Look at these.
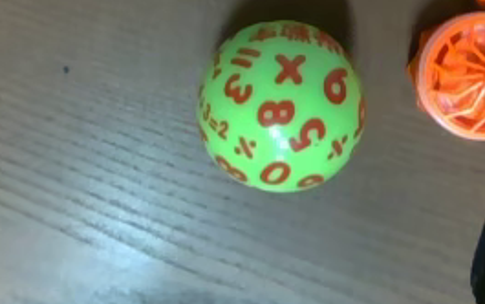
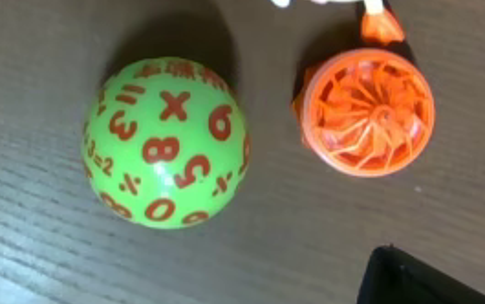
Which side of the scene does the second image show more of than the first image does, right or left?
right
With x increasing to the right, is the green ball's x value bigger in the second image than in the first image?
no
